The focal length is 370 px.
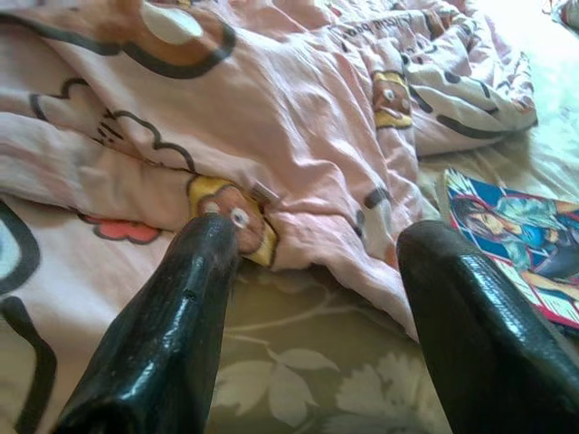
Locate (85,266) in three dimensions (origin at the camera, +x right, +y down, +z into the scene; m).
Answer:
(-0.122, 0.029, 0.216)

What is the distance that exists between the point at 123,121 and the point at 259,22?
1.084ft

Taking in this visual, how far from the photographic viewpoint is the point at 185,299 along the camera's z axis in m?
0.062

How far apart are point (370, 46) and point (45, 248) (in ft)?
1.231

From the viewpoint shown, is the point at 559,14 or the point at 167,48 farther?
the point at 559,14

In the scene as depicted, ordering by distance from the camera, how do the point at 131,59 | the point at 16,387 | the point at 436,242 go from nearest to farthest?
the point at 436,242, the point at 16,387, the point at 131,59

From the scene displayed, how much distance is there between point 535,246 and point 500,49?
1.303 ft

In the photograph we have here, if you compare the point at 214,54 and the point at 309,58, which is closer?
the point at 214,54

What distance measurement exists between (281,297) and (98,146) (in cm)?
16.2

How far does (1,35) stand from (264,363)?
282 mm

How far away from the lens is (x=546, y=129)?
50.7 cm

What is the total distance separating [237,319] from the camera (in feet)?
0.837

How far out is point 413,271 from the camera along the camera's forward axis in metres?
0.091

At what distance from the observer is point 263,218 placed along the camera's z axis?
0.263 m

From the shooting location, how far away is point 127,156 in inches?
9.96

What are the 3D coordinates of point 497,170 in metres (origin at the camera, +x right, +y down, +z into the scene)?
(0.238, -0.055, 0.423)

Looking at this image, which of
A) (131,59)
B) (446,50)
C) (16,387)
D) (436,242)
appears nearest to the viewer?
(436,242)

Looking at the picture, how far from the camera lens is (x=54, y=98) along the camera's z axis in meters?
0.238

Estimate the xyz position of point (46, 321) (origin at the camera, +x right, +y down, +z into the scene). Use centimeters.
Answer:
(-13.0, 5.5, 19.3)

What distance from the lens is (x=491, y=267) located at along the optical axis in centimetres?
7.1

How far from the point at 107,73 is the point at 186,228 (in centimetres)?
21.1

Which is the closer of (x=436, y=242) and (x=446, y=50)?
(x=436, y=242)

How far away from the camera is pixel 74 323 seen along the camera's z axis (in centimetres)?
19.7
